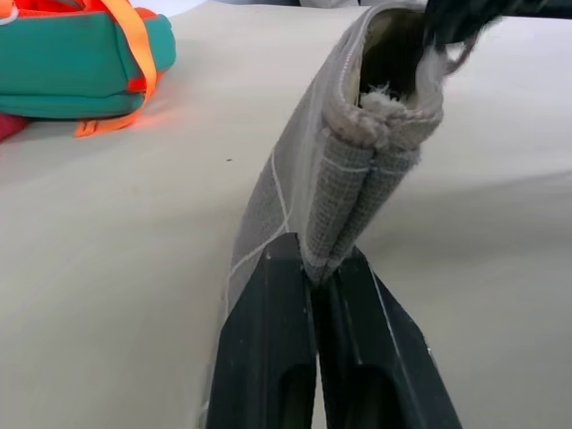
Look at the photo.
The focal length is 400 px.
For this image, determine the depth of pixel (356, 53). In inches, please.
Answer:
2.8 inches from the camera.
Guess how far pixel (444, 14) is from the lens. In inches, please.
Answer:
I'd say 3.1 inches.
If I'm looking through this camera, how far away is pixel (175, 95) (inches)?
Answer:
I'd say 17.4 inches.
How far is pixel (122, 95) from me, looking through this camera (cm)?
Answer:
Somewhere near 37.9 centimeters.
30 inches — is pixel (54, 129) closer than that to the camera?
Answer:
yep
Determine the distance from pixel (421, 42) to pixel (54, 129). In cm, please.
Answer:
The distance is about 41.0 centimeters.
